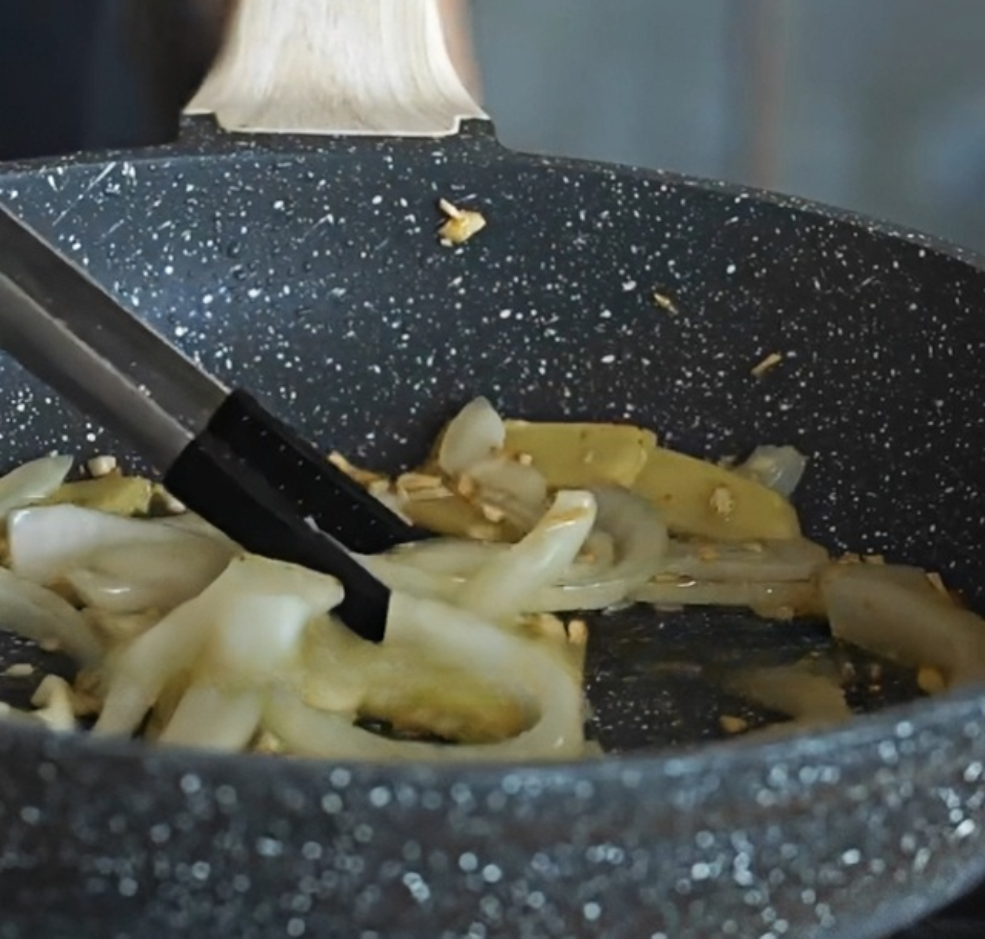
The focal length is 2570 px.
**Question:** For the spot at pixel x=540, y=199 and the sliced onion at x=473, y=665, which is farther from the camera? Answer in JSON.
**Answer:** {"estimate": "spot at pixel x=540, y=199"}

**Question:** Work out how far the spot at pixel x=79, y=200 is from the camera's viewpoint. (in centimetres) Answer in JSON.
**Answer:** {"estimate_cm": 56.4}

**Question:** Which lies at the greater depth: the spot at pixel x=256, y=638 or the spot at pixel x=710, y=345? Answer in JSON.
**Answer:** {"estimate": "spot at pixel x=710, y=345"}

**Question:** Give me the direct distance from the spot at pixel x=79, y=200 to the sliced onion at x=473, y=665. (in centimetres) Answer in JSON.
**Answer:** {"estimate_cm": 14.6}

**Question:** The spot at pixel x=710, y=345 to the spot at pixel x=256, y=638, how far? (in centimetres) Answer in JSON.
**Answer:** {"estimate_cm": 15.0}

